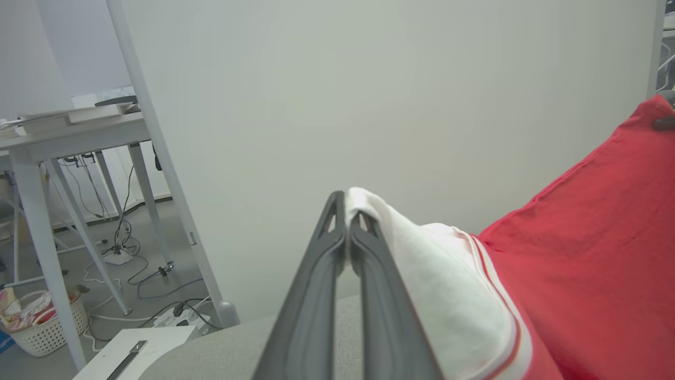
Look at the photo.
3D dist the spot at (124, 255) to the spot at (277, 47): 1903 millimeters
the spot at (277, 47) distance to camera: 527 millimeters
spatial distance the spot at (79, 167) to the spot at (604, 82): 3152 millimeters
